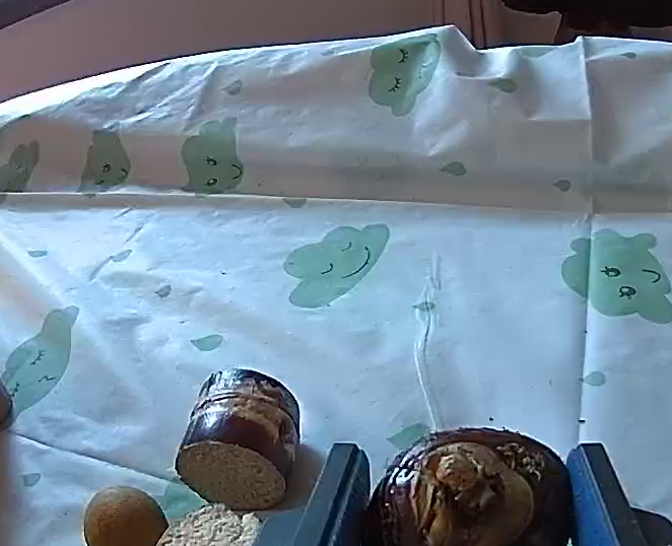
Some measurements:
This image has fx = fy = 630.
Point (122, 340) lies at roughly 26 centimeters from the camera.
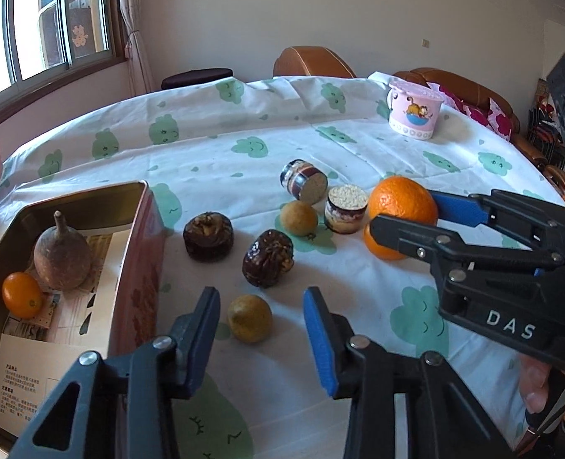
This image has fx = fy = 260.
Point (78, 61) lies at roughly 101 centimeters from the camera.
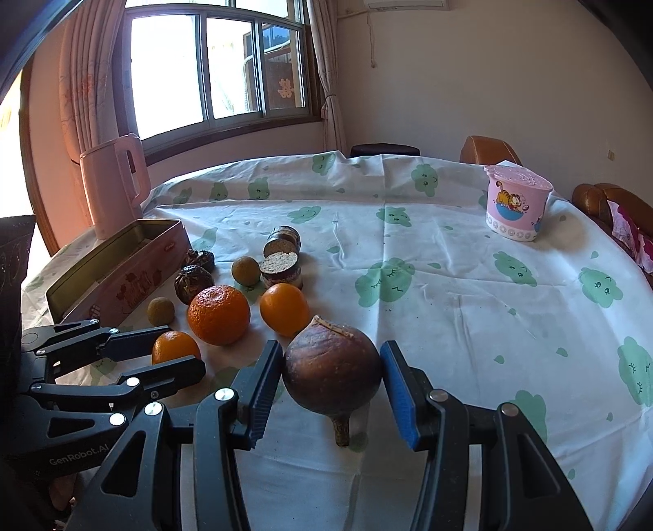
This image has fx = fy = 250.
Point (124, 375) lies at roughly 9 centimeters from the camera.
